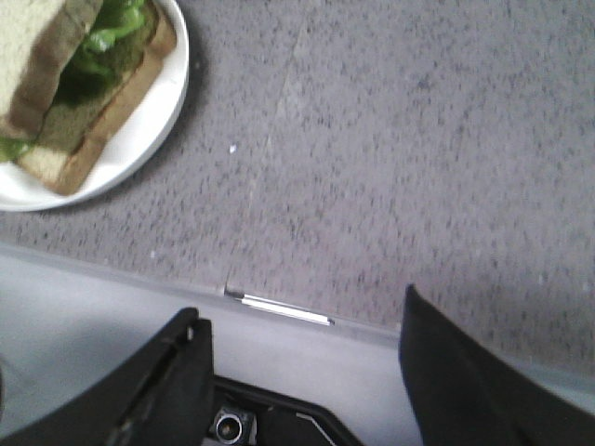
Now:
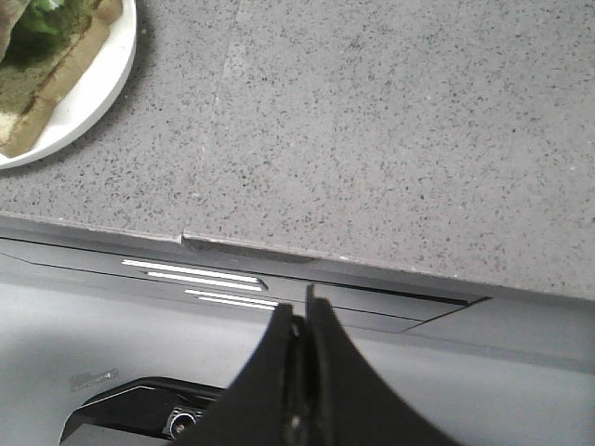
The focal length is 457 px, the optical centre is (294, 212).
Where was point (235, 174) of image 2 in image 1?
[284, 224]
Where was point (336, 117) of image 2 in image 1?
[397, 166]
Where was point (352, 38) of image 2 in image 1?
[421, 77]
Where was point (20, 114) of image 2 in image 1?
[70, 155]
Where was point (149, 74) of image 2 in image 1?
[200, 112]
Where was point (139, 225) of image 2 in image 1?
[183, 273]
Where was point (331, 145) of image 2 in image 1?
[391, 198]
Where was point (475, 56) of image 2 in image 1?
[566, 101]
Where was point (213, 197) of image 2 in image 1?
[259, 248]
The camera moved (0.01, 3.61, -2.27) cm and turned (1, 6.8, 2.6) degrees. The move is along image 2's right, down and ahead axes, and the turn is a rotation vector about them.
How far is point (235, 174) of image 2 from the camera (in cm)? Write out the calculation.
Same point in image 1: (284, 224)
Lens distortion: small
With the camera's turn undone = (284, 224) rotated by (-1, -6.8, -2.6) degrees = (230, 234)
Disparity in y = 234 - 174 = 60 px
Pixels from centre = 234 - 212 = 22 px
Depth = (focal length * move down - pixels from centre * move ahead) / disparity = (457 * 3.61 - 22 * (-2.27)) / 60 = (1649.77 - (-49.94)) / 60 = 1699.71 / 60 = 28.3 cm
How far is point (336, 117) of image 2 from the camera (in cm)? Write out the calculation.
Same point in image 1: (397, 166)
Lens distortion: small
With the camera's turn undone = (397, 166) rotated by (-1, -6.8, -2.6) degrees = (339, 172)
Disparity in y = 172 - 117 = 55 px
Pixels from centre = 172 - 212 = -40 px
Depth = (focal length * move down - pixels from centre * move ahead) / disparity = (457 * 3.61 - (-40) * (-2.27)) / 55 = (1649.77 - 90.8) / 55 = 1558.97 / 55 = 28.3 cm
